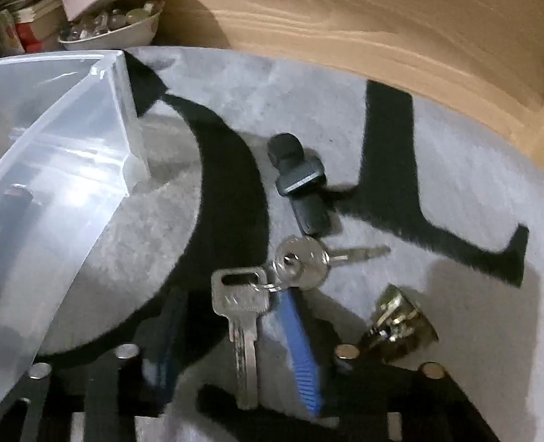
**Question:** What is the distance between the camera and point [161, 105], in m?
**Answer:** 0.187

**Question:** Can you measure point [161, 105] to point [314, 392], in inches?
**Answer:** 7.7

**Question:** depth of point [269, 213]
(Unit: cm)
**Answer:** 14.8

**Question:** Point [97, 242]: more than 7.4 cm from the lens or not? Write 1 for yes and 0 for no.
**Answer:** 1

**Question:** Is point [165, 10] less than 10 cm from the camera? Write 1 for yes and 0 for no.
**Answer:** 0

